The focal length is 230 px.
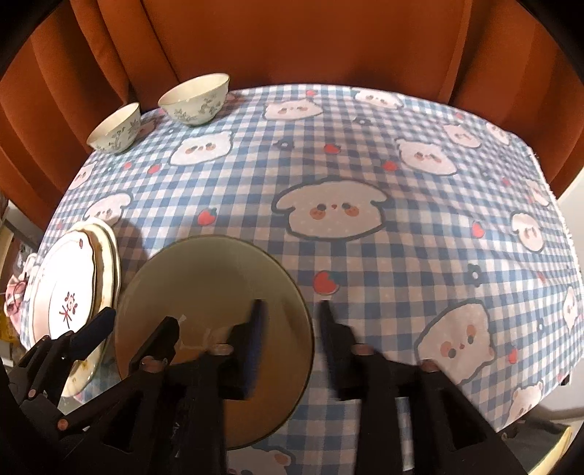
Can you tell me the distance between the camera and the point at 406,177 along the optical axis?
25.1 cm

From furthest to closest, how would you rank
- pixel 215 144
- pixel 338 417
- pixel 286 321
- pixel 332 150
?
1. pixel 215 144
2. pixel 332 150
3. pixel 338 417
4. pixel 286 321

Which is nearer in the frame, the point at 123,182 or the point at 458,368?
the point at 458,368

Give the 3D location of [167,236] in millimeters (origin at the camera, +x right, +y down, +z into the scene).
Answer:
(-138, -16, 226)

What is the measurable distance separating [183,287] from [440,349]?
0.222 metres

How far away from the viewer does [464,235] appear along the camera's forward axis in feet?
0.685

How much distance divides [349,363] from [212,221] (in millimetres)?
202

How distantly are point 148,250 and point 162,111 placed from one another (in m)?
0.389

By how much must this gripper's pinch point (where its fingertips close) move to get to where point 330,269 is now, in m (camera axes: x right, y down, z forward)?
(0.035, -0.019, 0.071)

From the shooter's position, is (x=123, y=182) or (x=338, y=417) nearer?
(x=338, y=417)

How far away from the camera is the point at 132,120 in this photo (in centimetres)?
27.7

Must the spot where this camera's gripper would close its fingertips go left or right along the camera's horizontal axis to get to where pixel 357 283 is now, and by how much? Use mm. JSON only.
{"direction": "right", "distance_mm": 59}

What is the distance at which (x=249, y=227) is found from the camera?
0.225 m

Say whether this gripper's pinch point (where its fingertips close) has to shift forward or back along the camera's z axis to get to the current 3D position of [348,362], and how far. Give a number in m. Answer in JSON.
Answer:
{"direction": "back", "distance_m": 0.054}

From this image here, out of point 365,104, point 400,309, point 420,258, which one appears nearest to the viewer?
point 400,309

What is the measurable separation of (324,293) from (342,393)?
0.127 m

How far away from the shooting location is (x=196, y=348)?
14.0 cm

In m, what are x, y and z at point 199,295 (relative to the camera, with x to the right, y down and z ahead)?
(-0.062, 0.031, 0.144)

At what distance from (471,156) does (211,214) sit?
43.3cm

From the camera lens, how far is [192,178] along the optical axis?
0.265 m

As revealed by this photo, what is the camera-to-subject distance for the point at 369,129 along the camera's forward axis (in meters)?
0.302

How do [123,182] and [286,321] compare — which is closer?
[286,321]

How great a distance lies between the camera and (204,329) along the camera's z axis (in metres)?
0.145

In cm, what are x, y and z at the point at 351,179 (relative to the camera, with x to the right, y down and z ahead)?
(7.2, -8.4, 25.0)

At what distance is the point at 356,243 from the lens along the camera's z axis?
0.692 feet

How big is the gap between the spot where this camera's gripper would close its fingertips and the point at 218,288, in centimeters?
5.1

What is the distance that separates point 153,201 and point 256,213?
0.486 feet
